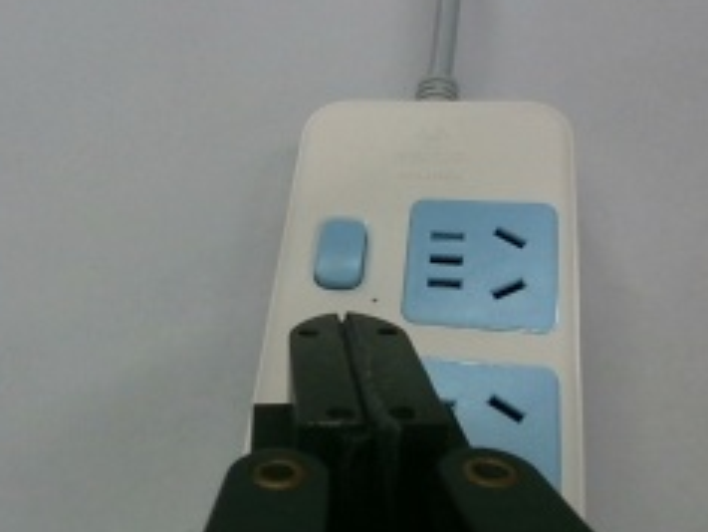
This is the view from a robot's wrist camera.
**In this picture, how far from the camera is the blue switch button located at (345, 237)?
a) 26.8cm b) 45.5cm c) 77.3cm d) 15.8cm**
d

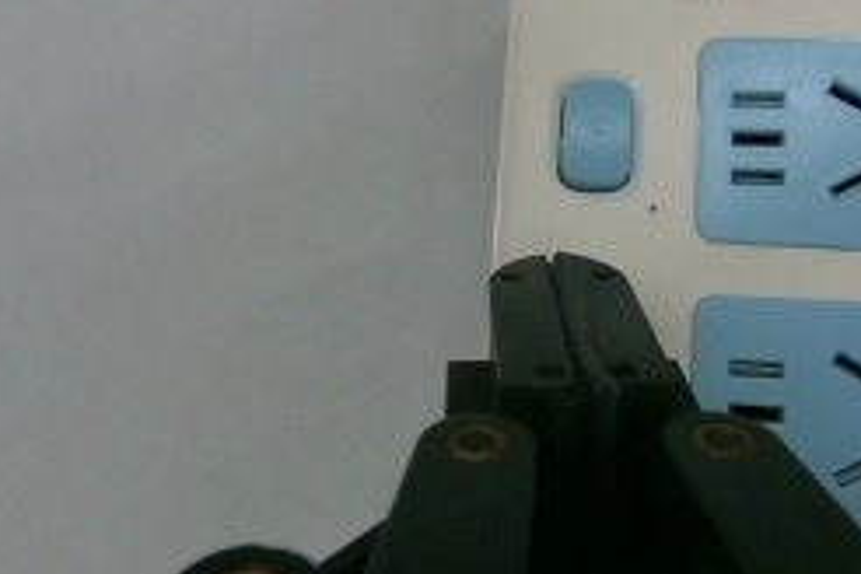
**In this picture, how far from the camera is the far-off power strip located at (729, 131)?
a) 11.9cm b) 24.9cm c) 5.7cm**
a

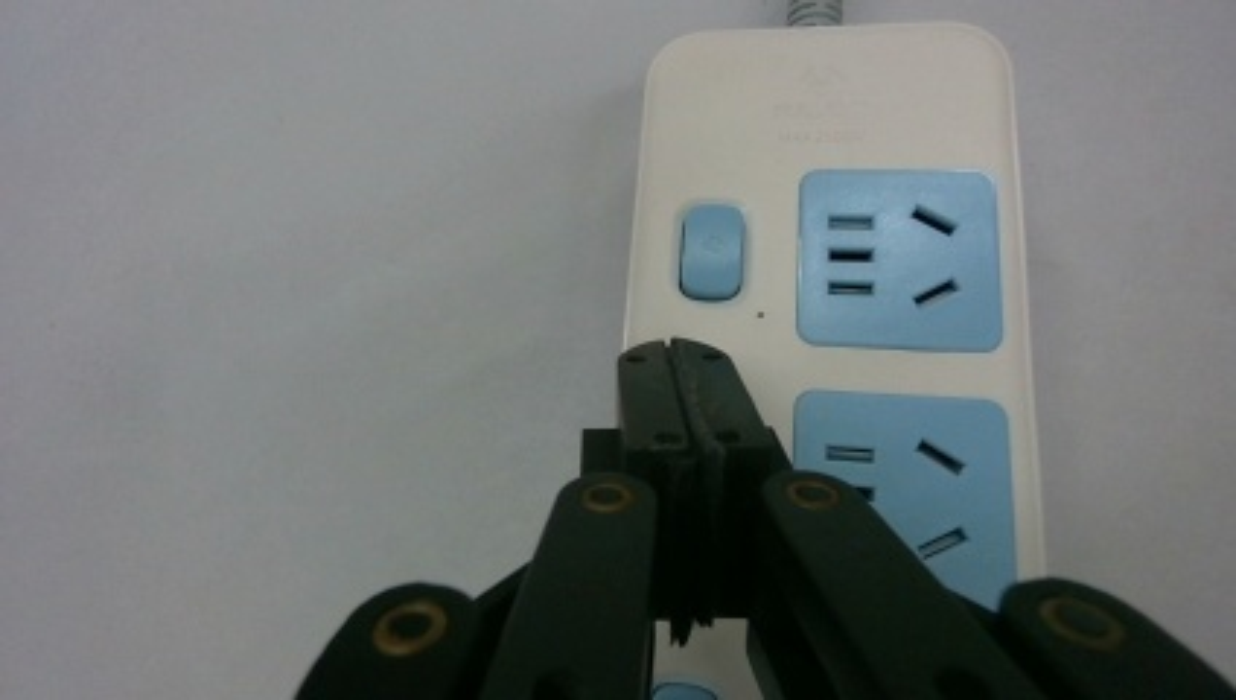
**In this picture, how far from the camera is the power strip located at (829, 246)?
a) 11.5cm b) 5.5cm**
a

